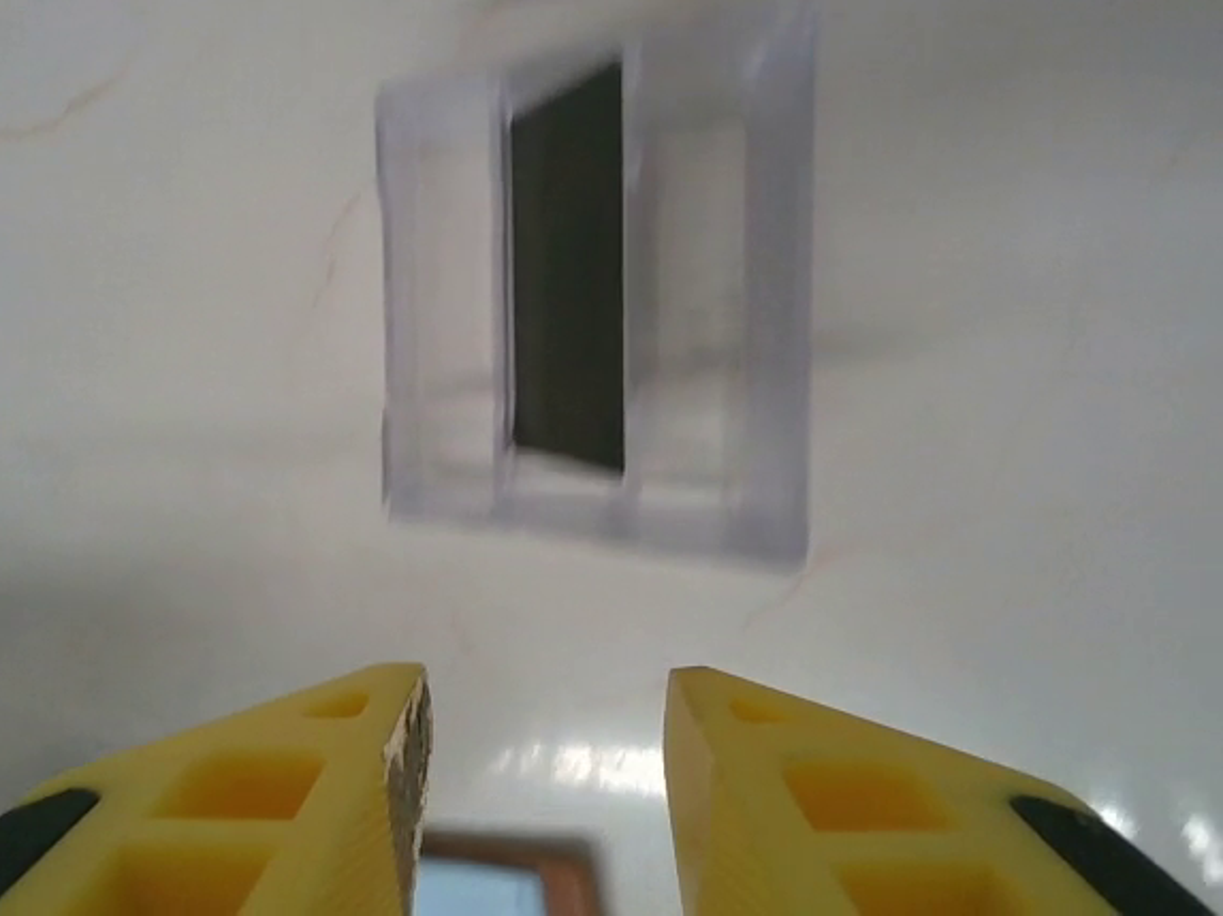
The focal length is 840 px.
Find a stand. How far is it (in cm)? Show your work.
Location: (765, 276)
Endpoints: (588, 535), (597, 42)
Apparent size = √((597 - 588)² + (535 - 42)²) = 493 px
Real size ≈ 13.4 cm
Distance from the camera = focal length · real size / apparent size = 840 · 13.4 / 493 = 22.8 cm
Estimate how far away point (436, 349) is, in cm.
24.7
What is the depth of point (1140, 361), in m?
0.185
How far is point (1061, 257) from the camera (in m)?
0.189
